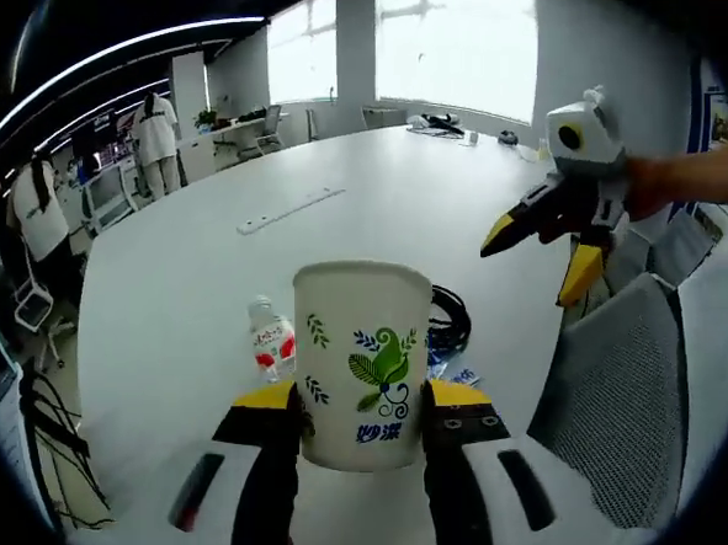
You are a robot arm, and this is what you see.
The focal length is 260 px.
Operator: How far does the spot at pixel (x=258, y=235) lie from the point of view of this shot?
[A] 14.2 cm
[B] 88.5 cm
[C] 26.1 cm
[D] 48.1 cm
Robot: D
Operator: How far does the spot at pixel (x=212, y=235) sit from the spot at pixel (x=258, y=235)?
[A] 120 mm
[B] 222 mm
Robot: A
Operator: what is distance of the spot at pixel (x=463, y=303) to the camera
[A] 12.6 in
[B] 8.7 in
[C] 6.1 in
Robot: A
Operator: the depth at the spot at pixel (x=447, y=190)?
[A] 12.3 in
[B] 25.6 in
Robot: B
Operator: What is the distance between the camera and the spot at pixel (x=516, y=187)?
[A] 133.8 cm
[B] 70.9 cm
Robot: B
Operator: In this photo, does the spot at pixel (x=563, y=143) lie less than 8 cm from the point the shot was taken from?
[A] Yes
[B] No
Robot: B
